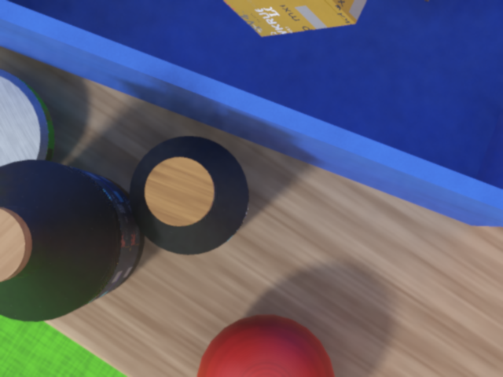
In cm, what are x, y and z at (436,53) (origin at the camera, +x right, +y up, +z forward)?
(11.1, 8.1, 83.4)

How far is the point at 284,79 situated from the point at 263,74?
13mm

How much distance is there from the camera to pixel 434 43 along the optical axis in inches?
32.84

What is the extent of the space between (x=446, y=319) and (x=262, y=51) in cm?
19.5

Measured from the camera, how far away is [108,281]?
684 millimetres

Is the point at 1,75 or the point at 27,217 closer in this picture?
the point at 27,217

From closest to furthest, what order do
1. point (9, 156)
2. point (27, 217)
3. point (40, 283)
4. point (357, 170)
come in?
point (27, 217) → point (40, 283) → point (357, 170) → point (9, 156)

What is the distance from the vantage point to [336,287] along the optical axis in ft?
2.736

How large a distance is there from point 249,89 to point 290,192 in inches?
2.62

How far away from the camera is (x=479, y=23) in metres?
0.834

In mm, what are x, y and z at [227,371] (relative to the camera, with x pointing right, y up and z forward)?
(-13, -101, 766)

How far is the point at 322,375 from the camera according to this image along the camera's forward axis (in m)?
0.774

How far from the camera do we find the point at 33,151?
0.801 m

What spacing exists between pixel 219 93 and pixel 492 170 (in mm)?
225

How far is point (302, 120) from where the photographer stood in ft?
2.020

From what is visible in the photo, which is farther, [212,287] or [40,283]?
[212,287]

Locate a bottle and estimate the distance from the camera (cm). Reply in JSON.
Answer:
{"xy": [189, 195], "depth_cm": 60.4}

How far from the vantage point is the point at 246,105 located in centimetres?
61.6
